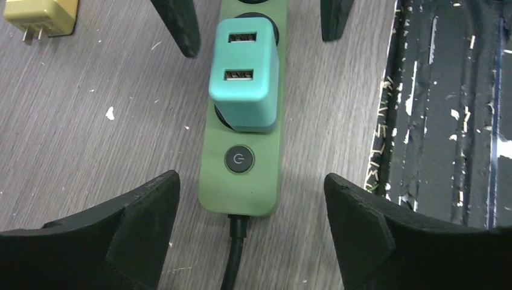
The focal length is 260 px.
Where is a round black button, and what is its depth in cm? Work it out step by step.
Pixel: (239, 155)
Edge pixels: (225, 159), (253, 159)
Apparent size = 253 − 225 = 28 px
Physical size ≈ 1.6 cm
Depth = focal length × physical size / apparent size = 260 × 1.6 / 28 = 14.9 cm
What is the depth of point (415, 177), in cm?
16.3
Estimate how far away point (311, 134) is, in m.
0.177
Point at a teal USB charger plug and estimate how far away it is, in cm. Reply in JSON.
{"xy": [244, 77], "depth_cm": 11.2}
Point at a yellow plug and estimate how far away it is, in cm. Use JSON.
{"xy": [41, 17], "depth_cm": 19.9}
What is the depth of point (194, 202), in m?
0.174
